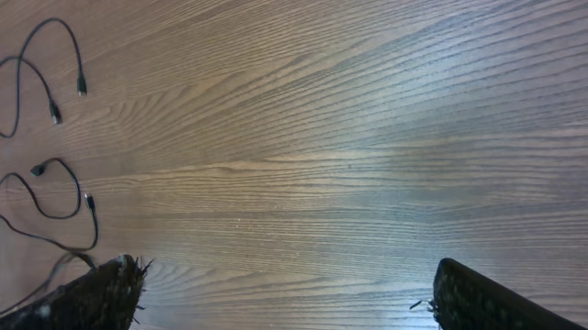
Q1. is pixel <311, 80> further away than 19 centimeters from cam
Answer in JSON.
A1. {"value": true}

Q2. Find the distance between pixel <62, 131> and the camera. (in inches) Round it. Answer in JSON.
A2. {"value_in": 23}

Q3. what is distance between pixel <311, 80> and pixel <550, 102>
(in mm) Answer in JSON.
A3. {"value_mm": 235}

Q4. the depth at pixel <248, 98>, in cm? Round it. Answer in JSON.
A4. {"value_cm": 40}

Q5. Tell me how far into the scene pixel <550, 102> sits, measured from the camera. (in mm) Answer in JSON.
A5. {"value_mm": 270}

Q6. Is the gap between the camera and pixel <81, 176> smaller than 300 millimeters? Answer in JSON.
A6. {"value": false}

